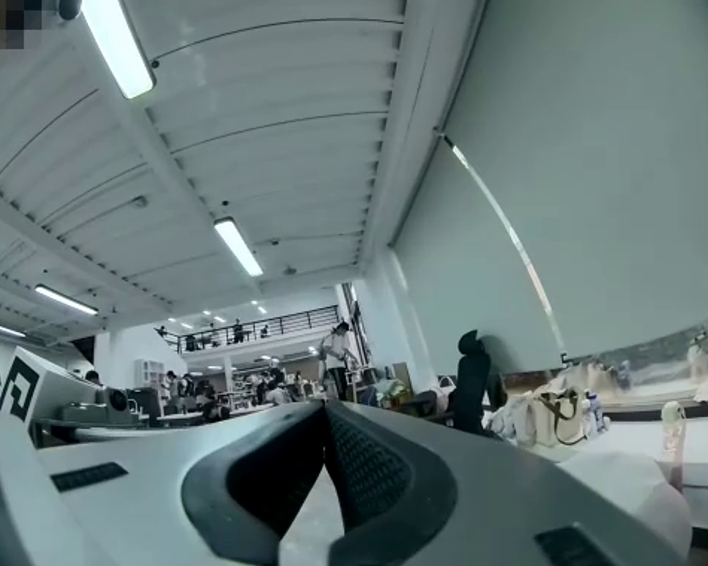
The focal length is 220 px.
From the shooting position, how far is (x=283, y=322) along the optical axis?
4.117 meters

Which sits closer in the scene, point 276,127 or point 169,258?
point 276,127

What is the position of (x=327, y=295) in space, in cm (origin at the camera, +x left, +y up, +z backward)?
(51.4, -24.6, -430.2)

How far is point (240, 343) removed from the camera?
13.012 feet

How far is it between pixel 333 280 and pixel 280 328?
137.0 cm

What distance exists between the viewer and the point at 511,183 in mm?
1164

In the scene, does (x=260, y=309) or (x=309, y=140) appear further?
(x=260, y=309)

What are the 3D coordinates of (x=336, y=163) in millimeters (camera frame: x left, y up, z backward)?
(157, 1209, -2116)

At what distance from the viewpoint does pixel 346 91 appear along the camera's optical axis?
57.86 inches

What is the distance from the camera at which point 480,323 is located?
170.5 centimetres

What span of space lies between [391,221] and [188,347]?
4.586 m

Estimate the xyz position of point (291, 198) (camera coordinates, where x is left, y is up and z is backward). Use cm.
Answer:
(68.3, 95.2, -236.9)

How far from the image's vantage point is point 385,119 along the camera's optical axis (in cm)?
179.8

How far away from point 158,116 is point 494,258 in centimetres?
262.9

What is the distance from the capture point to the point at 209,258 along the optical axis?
278.2 cm

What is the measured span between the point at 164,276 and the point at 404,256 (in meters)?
3.581

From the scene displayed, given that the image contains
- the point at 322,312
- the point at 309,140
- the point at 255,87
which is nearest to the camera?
the point at 255,87

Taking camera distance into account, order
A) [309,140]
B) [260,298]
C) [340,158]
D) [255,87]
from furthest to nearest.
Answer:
[260,298], [340,158], [309,140], [255,87]

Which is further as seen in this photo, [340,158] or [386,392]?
[386,392]

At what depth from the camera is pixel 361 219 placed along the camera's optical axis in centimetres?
310.2

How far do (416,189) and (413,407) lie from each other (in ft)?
6.968

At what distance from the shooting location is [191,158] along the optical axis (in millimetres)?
1502

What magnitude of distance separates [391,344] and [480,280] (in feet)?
6.950
